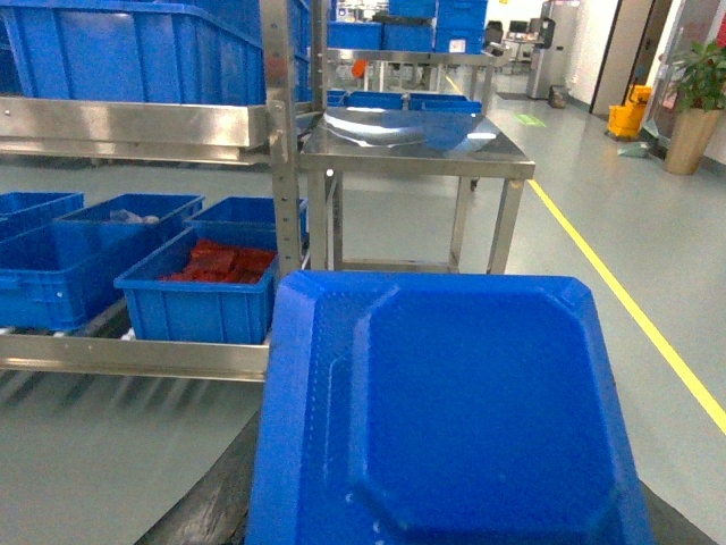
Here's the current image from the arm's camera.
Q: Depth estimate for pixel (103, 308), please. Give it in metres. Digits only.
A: 1.253
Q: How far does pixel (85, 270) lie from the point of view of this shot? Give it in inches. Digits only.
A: 45.6
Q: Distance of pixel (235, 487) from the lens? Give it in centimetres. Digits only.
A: 6.7
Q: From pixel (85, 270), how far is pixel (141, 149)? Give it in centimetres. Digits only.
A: 47.9
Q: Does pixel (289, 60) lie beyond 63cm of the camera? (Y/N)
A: Y
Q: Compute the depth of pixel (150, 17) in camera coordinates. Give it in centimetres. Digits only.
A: 76.3
